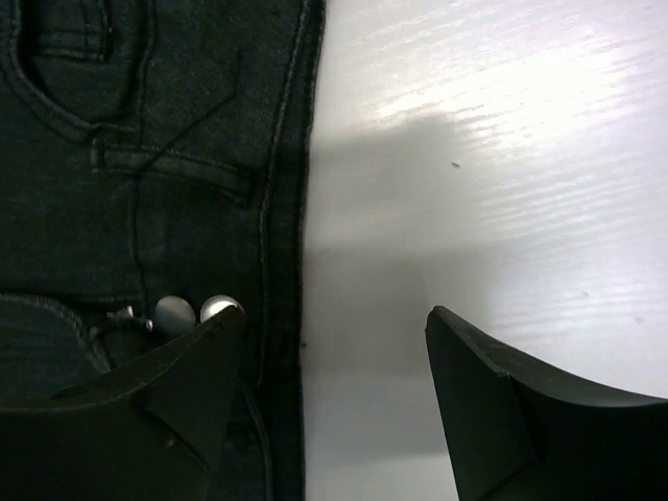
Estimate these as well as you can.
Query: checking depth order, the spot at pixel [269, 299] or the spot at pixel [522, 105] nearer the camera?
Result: The spot at pixel [522, 105].
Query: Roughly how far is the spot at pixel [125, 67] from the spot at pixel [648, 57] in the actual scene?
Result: 6.6 inches.
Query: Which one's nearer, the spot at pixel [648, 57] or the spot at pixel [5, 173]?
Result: The spot at pixel [648, 57].
